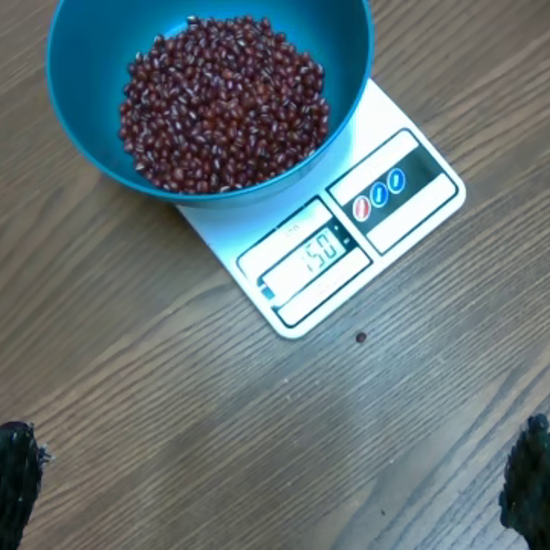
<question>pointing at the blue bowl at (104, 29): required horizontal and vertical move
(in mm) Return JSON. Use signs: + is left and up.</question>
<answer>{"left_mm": 104, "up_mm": 75}</answer>
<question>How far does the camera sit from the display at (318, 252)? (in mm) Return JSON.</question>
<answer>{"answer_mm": 310}</answer>
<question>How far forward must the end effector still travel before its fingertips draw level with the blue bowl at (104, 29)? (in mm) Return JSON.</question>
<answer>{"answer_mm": 252}</answer>
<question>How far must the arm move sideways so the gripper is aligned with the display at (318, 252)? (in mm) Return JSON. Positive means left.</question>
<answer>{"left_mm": -23}</answer>
